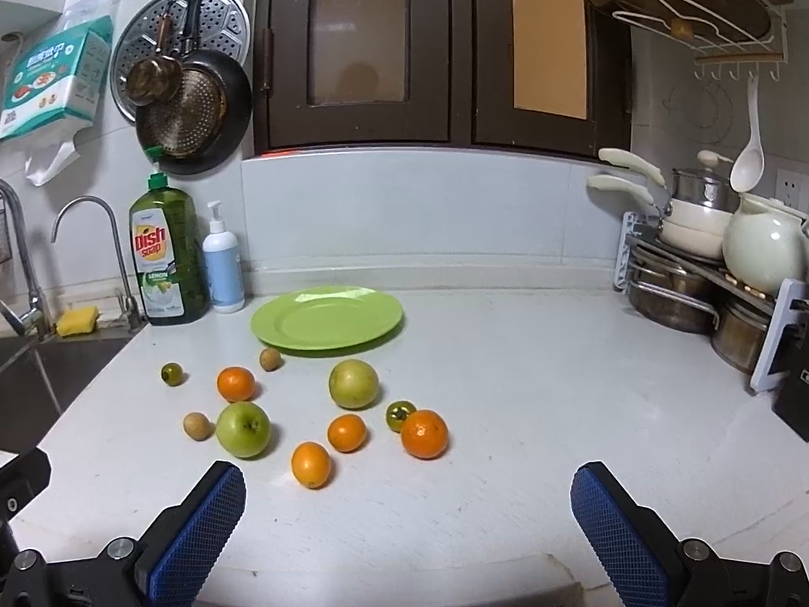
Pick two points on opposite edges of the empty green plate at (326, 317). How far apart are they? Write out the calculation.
Physical span ~ 21.9 cm
Edges: (252, 331), (401, 308)
Apparent span = sqrt((401 - 252)**2 + (331 - 308)**2) = 151 px
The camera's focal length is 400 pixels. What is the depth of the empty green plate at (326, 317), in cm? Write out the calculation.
Depth = focal length * physical span / apparent span = 400 * 21.9 / 151 = 58.0 cm
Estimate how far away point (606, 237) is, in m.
0.713
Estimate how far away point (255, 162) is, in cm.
59.6
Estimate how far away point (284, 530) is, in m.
0.261
